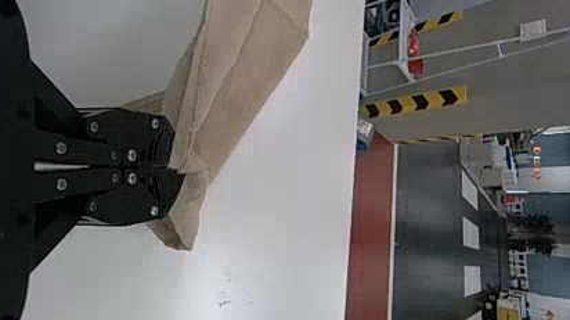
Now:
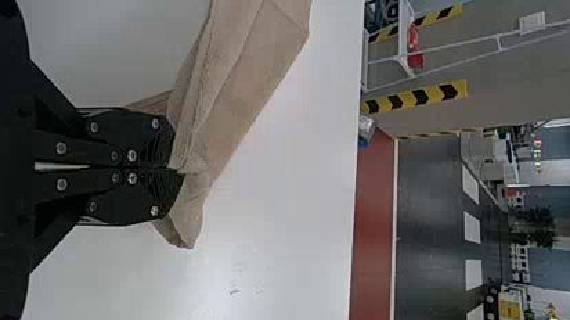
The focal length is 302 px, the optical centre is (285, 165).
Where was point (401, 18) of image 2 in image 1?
[402, 23]
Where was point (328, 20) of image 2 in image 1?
[327, 23]
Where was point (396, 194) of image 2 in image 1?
[395, 199]
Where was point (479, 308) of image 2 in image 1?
[477, 314]
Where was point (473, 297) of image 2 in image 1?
[472, 303]
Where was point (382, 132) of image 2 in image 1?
[381, 137]
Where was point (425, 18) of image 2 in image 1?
[425, 24]
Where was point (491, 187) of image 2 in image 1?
[490, 193]
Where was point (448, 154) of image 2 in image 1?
[448, 159]
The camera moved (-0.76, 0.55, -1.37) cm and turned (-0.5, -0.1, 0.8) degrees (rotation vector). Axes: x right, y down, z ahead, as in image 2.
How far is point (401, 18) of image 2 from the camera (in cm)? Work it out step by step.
Match in image 1: (402, 23)
Lens distortion: small
Without the rotation = (402, 23) rotated by (0.5, 0.1, -0.8) degrees = (401, 18)
Parallax in x = 401 − 401 = 0 px, too small to triangulate
Estimated depth ≈ 206.2 cm
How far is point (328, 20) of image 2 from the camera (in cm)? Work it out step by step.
Match in image 1: (327, 23)
Lens distortion: small
Without the rotation = (327, 23) rotated by (0.5, 0.1, -0.8) degrees = (326, 19)
Parallax in x = 326 − 328 = -2 px, too small to triangulate
Estimated depth ≈ 63.0 cm
